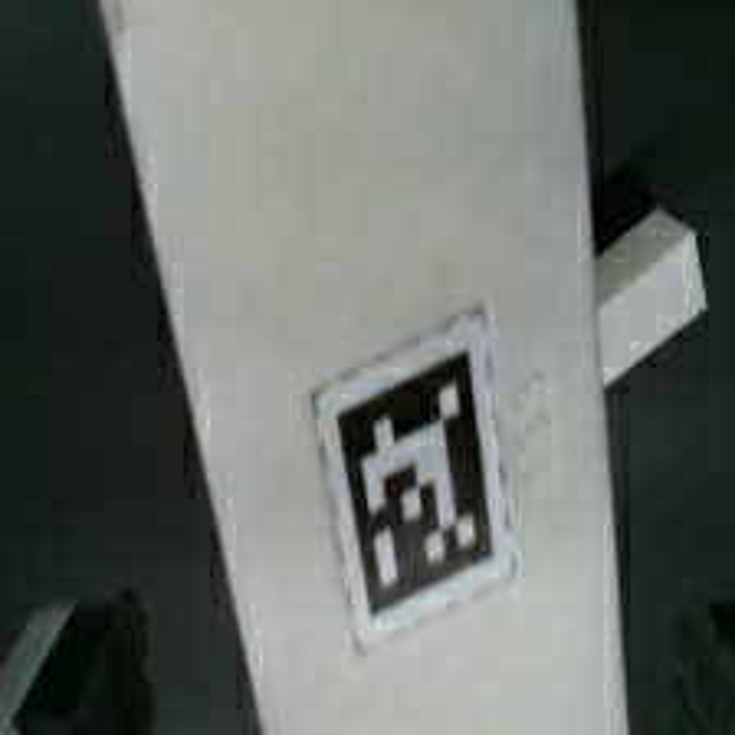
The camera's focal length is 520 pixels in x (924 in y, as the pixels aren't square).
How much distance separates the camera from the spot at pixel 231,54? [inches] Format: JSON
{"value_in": 2.6}
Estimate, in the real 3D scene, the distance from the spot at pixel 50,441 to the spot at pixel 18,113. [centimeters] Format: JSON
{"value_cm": 8.9}
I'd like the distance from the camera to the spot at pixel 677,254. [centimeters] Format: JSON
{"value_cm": 21.4}
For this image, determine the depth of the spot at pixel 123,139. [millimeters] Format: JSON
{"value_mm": 229}
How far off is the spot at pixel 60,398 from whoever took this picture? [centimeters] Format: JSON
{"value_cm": 25.3}
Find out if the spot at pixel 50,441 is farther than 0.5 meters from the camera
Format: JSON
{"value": false}
